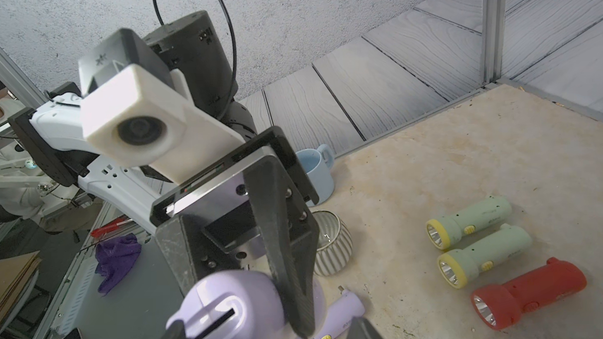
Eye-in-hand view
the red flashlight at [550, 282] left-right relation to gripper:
right
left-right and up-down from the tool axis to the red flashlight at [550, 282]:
right by 33 cm, then down by 18 cm
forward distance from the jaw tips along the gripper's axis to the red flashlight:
18 cm
